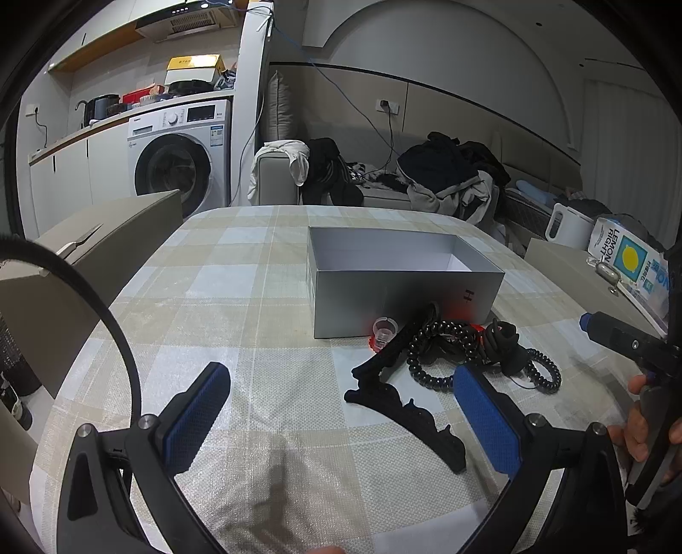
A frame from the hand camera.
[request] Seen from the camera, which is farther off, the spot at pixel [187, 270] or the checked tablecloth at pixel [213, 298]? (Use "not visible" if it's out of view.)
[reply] spot at pixel [187, 270]
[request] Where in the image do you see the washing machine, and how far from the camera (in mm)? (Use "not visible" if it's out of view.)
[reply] [179, 162], 1061 millimeters
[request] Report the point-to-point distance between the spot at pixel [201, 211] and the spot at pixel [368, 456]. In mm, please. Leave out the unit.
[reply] 1373
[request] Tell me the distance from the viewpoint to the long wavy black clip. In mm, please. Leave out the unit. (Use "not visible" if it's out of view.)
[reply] 151
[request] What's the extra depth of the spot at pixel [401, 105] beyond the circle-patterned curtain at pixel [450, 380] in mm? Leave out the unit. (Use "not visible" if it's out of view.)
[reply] not visible
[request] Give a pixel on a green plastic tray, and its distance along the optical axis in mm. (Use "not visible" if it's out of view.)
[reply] not visible
